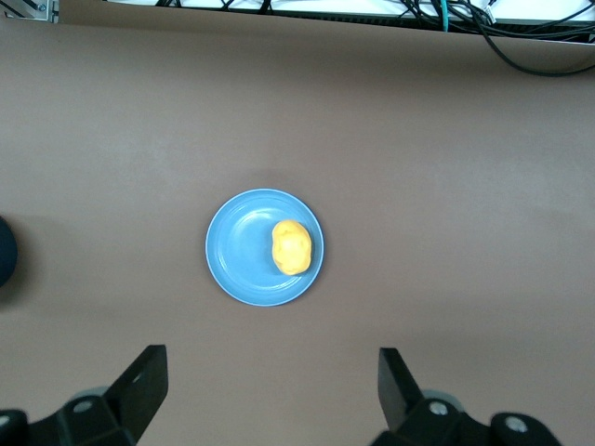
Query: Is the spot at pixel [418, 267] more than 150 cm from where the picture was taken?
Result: No
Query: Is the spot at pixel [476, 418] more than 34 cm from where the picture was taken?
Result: Yes
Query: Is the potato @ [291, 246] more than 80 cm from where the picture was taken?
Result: No
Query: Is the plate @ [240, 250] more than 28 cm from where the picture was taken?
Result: Yes
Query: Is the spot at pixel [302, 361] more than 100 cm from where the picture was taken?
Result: No
